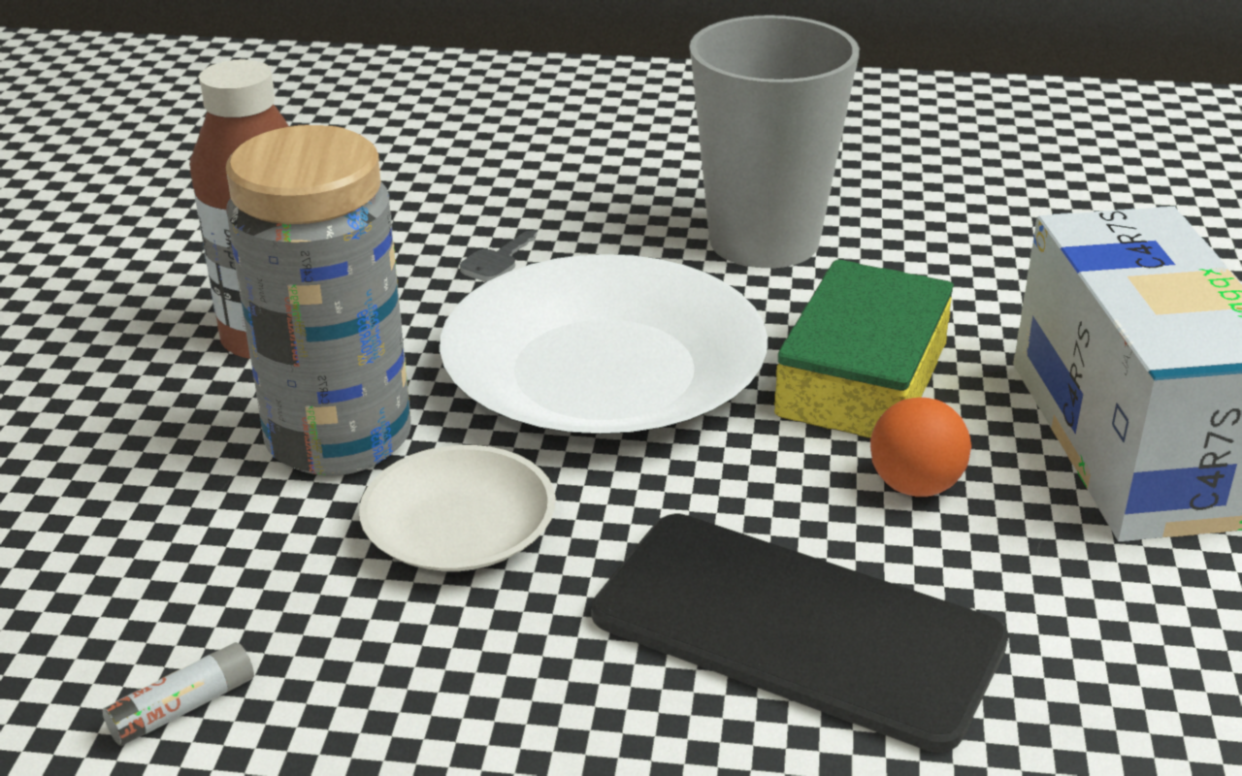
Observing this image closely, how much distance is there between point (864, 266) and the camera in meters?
0.734

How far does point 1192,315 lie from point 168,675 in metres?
0.401

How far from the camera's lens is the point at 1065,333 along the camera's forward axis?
66.1cm

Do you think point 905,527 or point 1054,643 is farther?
point 905,527

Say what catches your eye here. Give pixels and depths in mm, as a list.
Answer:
- sponge [862, 346]: 679 mm
- ball [920, 446]: 624 mm

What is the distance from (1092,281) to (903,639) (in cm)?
17.2

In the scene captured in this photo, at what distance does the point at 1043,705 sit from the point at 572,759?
0.164 metres

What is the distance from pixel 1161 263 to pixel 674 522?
22.5cm

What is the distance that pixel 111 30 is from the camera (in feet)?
3.688

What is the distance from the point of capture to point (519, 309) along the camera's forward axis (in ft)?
2.450

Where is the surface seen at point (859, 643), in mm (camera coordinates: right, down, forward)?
(84, 91, 568)

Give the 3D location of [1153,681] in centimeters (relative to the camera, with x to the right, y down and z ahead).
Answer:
(18.7, 10.3, 56.3)

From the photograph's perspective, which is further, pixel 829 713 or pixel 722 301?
pixel 722 301

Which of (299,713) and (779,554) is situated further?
(779,554)

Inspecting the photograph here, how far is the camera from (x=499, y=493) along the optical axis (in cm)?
64.6

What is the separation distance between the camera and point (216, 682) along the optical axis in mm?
551

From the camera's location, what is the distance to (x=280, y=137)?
24.43 inches

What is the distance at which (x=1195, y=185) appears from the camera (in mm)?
870
